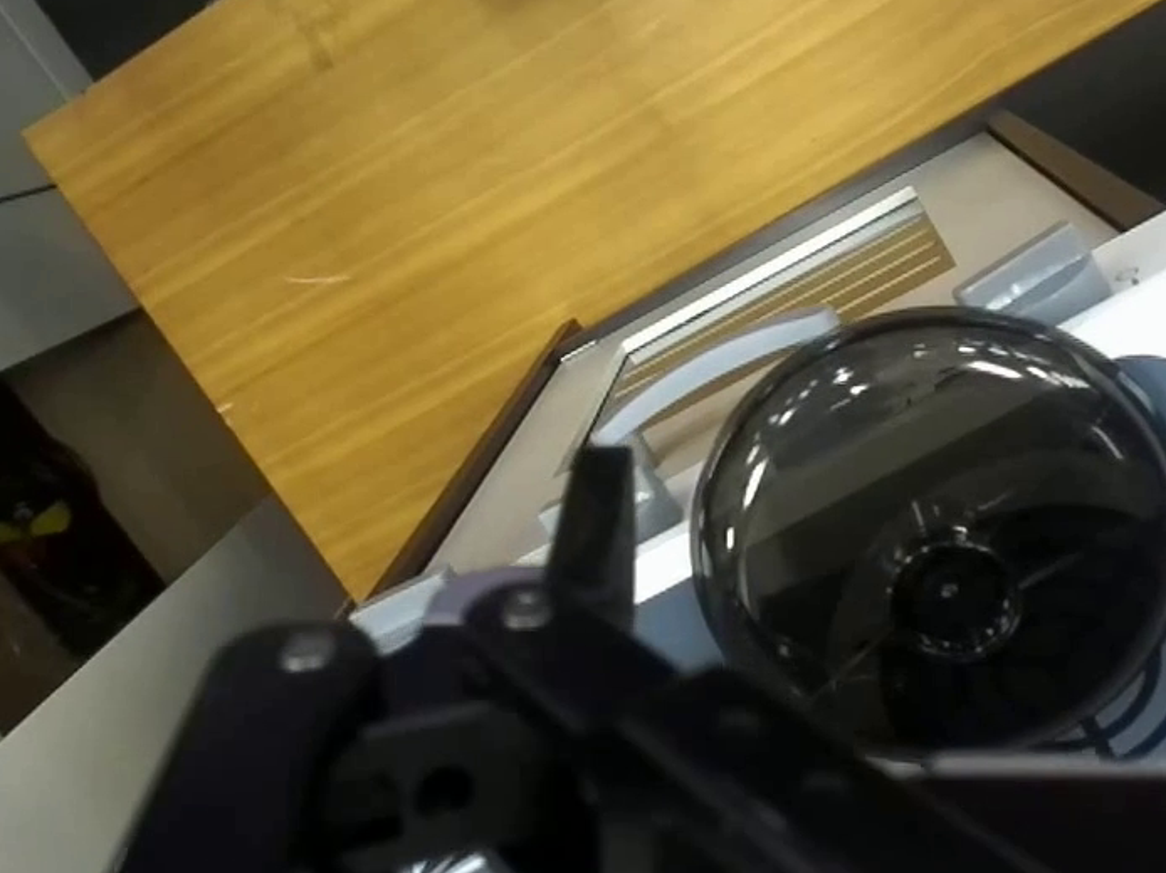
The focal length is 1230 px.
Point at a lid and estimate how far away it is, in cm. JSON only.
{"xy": [948, 487], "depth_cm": 29.9}
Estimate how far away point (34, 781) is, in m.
0.712
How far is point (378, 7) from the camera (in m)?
0.787
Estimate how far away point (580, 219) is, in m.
0.821
